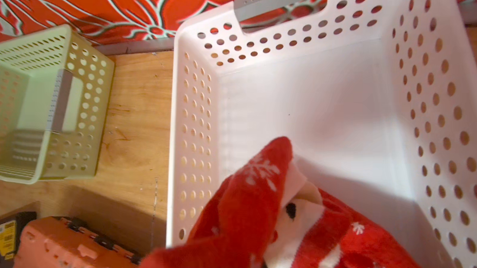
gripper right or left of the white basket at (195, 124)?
right
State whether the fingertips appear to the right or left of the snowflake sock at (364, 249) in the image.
left
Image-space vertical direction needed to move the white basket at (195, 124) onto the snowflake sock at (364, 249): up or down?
down
